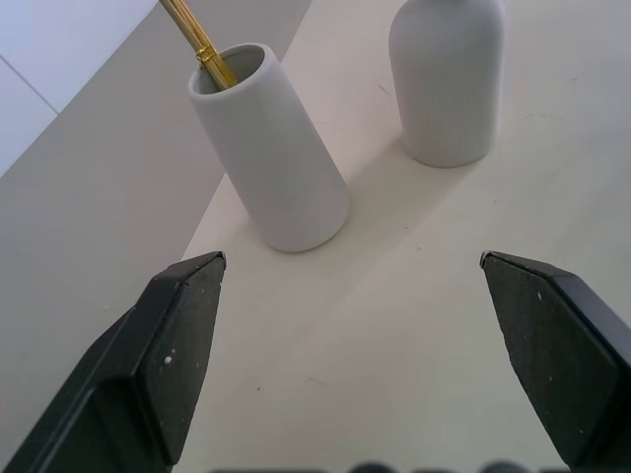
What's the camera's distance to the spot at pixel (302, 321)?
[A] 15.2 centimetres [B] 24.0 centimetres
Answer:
B
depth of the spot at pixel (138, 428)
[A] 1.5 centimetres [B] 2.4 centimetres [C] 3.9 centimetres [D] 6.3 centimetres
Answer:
D
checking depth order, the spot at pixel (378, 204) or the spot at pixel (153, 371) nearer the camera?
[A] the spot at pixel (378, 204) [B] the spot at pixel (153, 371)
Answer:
B
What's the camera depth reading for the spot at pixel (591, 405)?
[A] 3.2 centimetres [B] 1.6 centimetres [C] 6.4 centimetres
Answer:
C
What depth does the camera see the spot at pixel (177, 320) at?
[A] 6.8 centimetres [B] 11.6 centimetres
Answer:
A
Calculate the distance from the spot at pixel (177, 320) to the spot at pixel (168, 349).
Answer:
0.5 centimetres
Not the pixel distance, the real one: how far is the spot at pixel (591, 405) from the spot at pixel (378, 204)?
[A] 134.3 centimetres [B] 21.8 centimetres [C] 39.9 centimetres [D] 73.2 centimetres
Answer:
B
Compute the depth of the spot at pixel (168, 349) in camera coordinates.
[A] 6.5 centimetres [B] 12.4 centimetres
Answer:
A
